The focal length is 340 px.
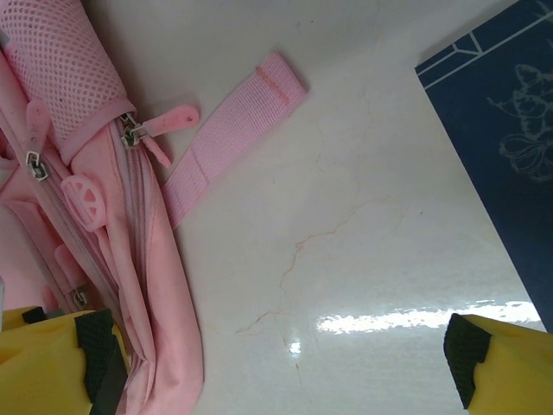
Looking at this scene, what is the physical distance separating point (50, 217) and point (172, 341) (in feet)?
0.356

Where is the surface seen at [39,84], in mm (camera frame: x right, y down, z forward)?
(-131, -69, 187)

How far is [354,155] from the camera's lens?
147 millimetres

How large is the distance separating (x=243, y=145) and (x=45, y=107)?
0.118 meters

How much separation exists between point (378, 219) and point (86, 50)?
0.179 meters

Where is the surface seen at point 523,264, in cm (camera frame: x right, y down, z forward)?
(8.7, 2.0, 11.7)

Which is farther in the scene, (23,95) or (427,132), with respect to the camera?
(23,95)

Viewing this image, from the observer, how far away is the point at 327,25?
139 millimetres

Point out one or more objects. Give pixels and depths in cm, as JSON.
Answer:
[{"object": "dark blue book", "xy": [501, 129], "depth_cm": 11.2}, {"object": "loose pink strap", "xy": [234, 129], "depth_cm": 17.7}]

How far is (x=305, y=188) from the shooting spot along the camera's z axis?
0.164 meters

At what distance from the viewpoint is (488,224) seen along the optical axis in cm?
12.7

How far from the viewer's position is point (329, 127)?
15.0 cm

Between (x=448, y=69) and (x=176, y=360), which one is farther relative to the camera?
(x=176, y=360)

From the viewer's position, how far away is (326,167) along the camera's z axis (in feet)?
0.510

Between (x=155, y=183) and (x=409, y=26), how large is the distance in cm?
15.6

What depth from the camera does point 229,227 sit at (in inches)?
7.73

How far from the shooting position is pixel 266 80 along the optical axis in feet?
0.525

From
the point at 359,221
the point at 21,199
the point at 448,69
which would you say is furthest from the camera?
the point at 21,199
